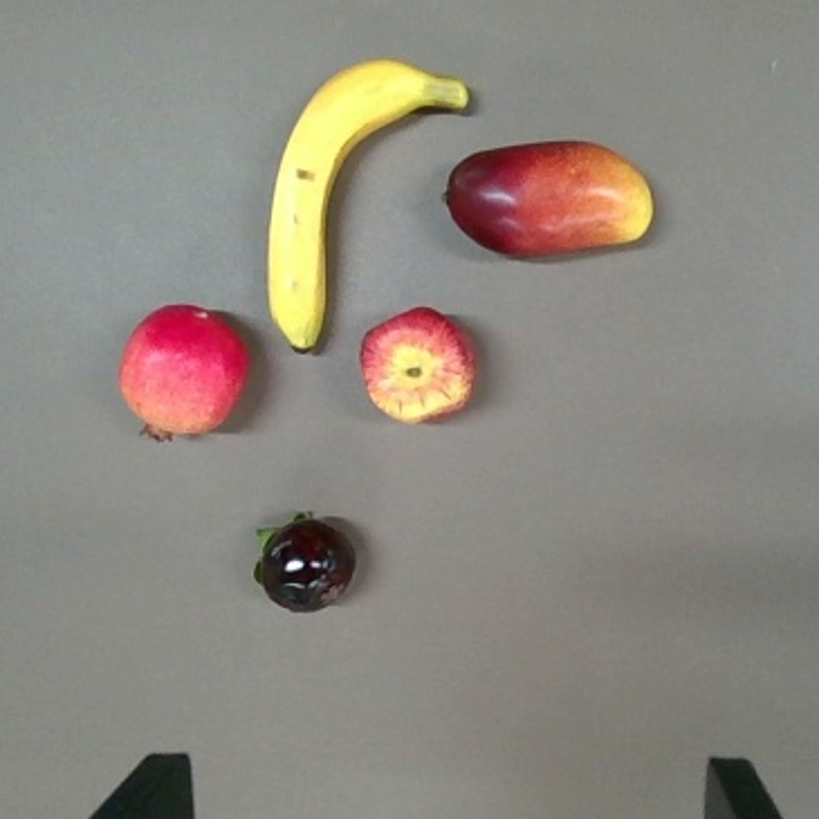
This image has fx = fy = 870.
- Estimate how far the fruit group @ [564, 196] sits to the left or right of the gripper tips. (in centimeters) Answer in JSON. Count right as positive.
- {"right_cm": 4.5}
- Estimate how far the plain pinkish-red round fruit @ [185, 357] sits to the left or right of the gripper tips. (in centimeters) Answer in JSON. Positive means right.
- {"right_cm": -17.9}
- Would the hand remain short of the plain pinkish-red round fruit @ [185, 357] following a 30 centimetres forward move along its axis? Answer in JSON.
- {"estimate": true}
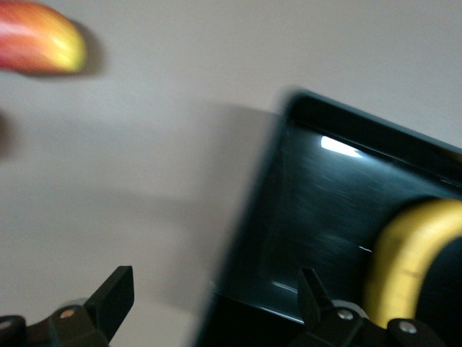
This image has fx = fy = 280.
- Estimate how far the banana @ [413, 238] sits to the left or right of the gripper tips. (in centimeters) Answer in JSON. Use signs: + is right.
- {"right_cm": 18.8}
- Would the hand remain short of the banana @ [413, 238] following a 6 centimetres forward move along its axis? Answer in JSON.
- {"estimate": true}
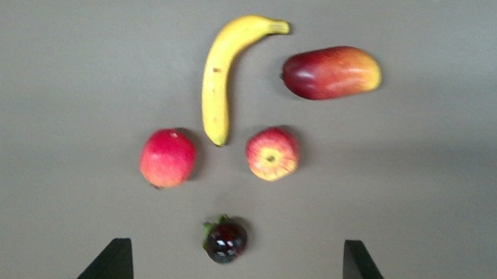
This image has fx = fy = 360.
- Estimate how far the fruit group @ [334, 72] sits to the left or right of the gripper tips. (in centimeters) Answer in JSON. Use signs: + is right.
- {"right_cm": 10.0}
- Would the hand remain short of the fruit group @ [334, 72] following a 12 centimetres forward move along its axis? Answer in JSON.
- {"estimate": true}
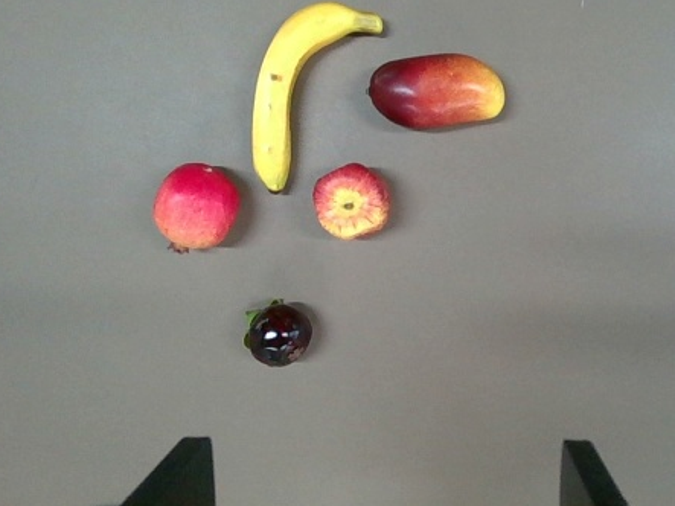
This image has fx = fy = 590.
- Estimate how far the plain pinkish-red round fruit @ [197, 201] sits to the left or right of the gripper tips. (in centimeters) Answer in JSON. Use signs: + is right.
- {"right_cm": -19.3}
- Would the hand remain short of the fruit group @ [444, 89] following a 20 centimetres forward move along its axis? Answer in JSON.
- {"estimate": true}
